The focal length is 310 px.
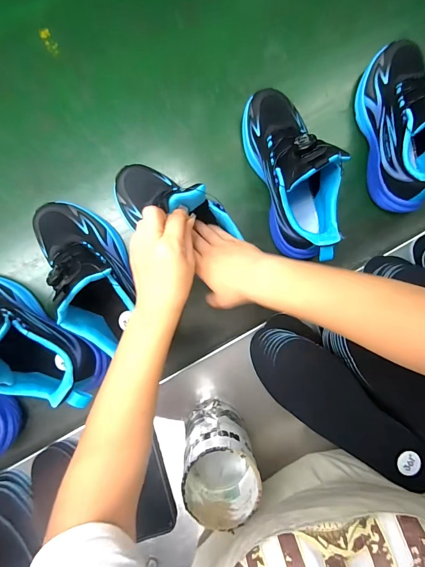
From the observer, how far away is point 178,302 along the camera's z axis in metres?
0.320

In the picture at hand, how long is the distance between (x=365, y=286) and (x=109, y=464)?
255mm

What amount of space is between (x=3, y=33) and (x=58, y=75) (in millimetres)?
116

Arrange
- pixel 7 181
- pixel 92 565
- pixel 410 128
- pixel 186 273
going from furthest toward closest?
pixel 7 181, pixel 410 128, pixel 186 273, pixel 92 565

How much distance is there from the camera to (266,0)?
1.550 ft

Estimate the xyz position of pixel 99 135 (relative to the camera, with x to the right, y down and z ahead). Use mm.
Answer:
(-176, -231, 468)

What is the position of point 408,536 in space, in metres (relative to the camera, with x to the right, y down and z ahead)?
(0.118, 0.151, 0.207)

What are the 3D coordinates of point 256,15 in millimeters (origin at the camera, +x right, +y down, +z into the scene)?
(72, -436, 474)

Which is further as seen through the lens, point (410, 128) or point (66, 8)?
point (66, 8)

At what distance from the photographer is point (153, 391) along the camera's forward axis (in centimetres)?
30.4

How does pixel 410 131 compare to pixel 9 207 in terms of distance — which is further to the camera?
pixel 9 207

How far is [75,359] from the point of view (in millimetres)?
394

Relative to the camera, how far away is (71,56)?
46.3 cm

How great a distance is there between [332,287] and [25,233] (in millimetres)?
440

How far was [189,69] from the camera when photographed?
0.471 m

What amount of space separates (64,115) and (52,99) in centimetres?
3.0

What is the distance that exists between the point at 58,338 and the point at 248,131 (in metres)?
0.382

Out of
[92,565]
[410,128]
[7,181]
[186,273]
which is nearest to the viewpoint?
[92,565]

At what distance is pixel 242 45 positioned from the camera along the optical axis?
47.7cm

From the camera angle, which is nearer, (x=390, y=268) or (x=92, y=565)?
(x=92, y=565)

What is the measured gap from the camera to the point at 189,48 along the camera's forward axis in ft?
1.542

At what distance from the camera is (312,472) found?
410 mm

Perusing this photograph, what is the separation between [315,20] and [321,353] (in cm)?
51.6
